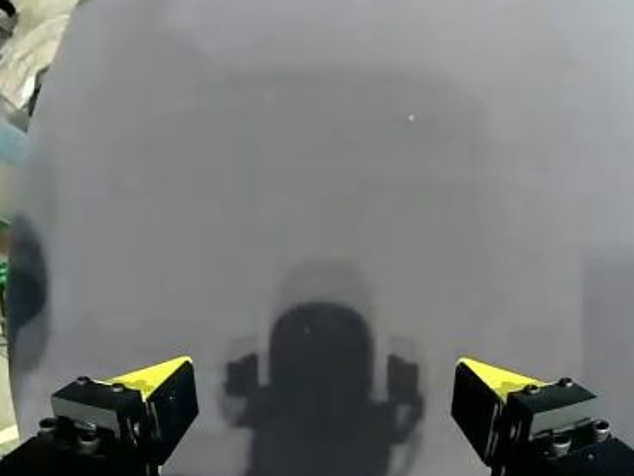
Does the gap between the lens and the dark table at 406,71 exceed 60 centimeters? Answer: no
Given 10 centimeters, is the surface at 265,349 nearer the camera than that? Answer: no
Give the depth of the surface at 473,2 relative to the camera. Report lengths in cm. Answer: 27.4
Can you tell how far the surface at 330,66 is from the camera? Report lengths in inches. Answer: 10.4
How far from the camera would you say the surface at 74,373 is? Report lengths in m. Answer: 0.229
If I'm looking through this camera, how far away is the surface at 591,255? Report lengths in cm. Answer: 23.1
